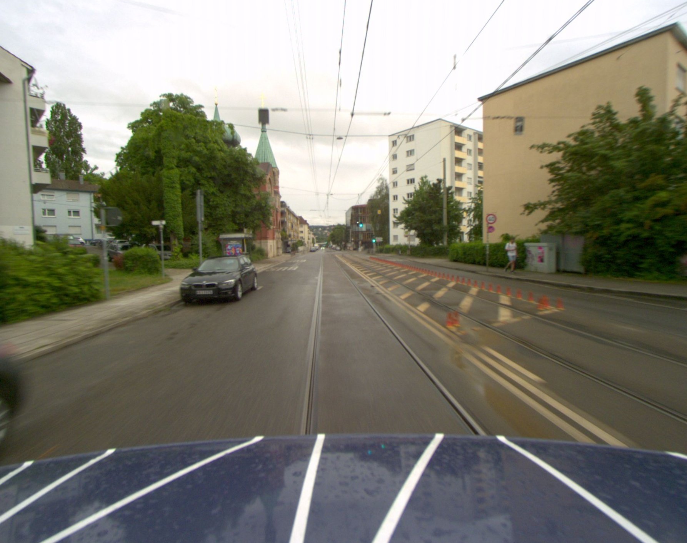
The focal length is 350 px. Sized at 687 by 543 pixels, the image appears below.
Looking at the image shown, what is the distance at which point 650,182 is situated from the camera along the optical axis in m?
15.0

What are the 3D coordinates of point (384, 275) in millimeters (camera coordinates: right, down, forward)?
(2116, 190, 19082)

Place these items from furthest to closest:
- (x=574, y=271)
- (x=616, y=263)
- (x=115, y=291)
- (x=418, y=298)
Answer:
(x=574, y=271) → (x=616, y=263) → (x=115, y=291) → (x=418, y=298)

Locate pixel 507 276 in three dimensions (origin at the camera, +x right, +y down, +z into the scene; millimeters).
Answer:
(8067, 235, 18134)

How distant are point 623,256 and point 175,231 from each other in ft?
85.2

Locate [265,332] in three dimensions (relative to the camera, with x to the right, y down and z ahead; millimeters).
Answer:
(-1659, 1261, 7252)

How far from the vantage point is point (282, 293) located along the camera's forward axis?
1301 centimetres

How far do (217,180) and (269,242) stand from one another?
48.7 ft

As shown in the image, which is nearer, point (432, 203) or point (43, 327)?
point (43, 327)

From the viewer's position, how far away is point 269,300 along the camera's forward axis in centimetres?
1146

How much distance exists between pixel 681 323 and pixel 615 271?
938cm

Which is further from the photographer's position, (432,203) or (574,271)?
(432,203)

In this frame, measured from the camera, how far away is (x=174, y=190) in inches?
981

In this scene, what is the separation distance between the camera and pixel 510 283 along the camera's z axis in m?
15.5

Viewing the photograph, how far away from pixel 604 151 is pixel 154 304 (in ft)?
61.1

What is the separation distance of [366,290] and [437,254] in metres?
28.5

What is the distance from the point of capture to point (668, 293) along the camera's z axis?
12.2 meters

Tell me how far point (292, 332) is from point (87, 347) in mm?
3850

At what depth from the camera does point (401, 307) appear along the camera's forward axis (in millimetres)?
9581

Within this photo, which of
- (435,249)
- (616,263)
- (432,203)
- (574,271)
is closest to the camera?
(616,263)

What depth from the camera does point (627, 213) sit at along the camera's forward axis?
49.3 feet

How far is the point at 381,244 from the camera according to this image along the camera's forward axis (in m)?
71.3

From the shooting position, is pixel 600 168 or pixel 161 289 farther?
pixel 600 168
